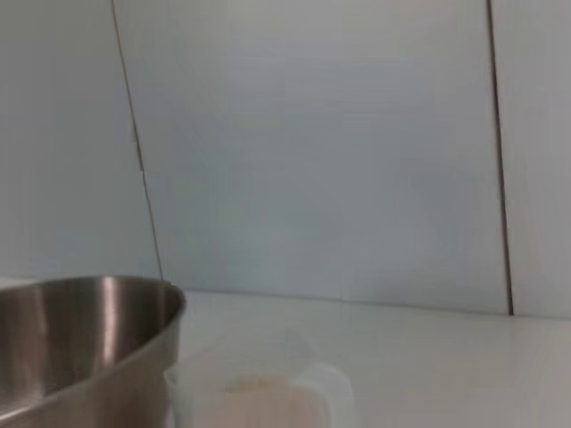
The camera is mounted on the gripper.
Which one is closer to the lens, the point at 293,369 or the point at 390,211, in this image? Reply in plain English.
Answer:
Of the point at 390,211 and the point at 293,369, the one nearer the lens is the point at 293,369.
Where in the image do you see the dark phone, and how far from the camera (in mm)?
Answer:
No dark phone in view, so I can't say.
Distance between the point at 312,62 and the point at 452,338 please
Reply in plain English.
Answer:
Measured point to point, the point at 312,62 and the point at 452,338 are 280 mm apart.
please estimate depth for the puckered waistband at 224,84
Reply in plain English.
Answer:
No puckered waistband in view, so I can't say.
Does this frame include the shiny round stainless-steel mixing bowl? True or false?
Answer:
True.
